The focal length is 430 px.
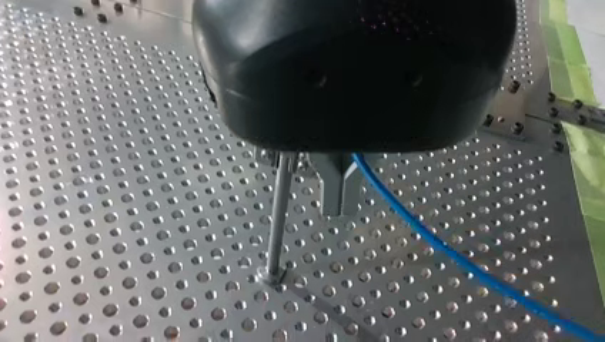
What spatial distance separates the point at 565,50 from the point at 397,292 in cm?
46.7

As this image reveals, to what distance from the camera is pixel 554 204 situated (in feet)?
1.214

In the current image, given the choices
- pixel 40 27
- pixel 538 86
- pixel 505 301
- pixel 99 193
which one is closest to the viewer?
pixel 505 301

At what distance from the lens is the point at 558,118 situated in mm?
460

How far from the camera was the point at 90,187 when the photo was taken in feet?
1.053

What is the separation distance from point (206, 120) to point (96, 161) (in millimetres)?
97

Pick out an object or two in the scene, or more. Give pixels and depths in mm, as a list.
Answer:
- upright post (278,214): 241 mm

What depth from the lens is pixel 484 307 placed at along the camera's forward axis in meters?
0.294

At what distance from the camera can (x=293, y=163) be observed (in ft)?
0.689

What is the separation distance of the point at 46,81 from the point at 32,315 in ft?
0.777

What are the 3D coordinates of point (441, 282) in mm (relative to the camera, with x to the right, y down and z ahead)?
(93, 69, 303)

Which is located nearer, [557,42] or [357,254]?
[357,254]

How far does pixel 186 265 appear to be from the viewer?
28.7cm

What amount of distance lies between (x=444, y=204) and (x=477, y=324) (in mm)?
103

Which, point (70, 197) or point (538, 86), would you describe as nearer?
point (70, 197)

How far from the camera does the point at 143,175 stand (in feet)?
1.100

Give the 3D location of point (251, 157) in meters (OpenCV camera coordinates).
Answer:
(-0.047, -0.023, 0.363)

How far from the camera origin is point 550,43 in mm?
579
